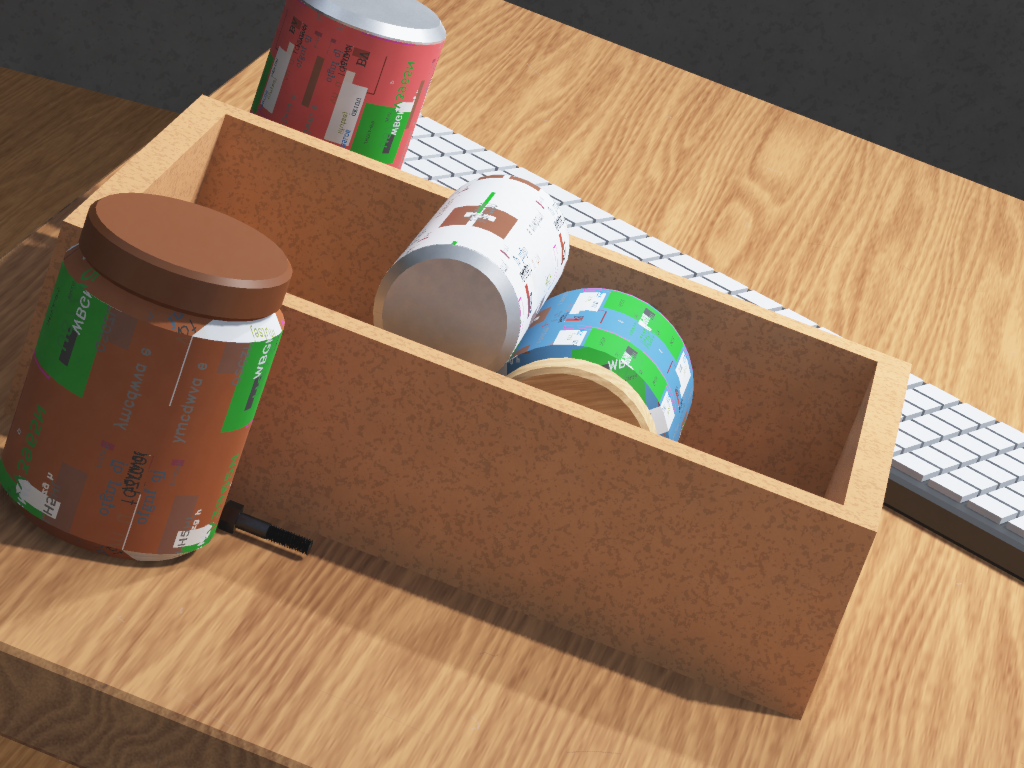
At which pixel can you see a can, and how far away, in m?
(477, 271), 1.299 m

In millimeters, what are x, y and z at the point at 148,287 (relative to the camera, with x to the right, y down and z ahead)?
(-117, -31, 1184)

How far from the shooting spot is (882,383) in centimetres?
141.4

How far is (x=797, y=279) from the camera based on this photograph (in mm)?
1771

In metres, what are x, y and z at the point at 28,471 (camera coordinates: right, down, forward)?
(-0.159, 0.029, 1.215)

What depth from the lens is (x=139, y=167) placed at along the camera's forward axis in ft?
4.448

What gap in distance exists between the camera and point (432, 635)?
1.248 meters

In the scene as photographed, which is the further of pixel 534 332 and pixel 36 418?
pixel 534 332

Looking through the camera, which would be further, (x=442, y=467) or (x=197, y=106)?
(x=197, y=106)

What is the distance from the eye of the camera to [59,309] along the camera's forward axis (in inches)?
47.44

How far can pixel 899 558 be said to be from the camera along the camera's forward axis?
1.466 meters

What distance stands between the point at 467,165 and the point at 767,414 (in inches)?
11.84

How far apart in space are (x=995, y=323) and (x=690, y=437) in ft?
1.298

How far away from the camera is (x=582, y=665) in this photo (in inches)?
49.86

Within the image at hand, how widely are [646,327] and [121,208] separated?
0.246m

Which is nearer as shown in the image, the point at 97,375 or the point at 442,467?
the point at 97,375

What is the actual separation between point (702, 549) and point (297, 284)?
10.40 inches

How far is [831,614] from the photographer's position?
50.09 inches
